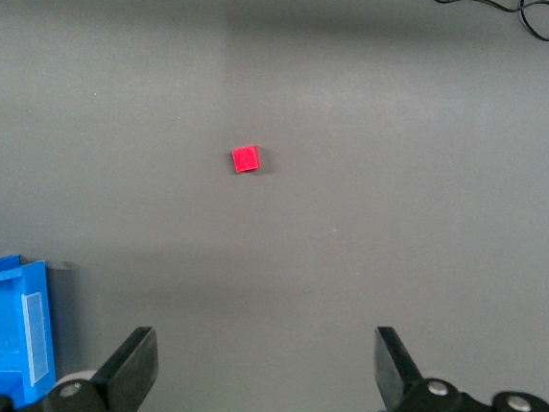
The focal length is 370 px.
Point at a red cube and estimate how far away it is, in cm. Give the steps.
Pixel: (247, 159)
Edges: (243, 146), (249, 171)
Size in the image = sqrt((249 - 243)^2 + (171 - 146)^2) = 26 px
Real size ≈ 4.0 cm
Distance from the camera = focal length * real size / size in the image = 370 * 4.0 / 26 = 56.9 cm
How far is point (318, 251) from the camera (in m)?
0.636
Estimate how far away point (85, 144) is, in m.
0.618
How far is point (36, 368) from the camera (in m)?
0.618
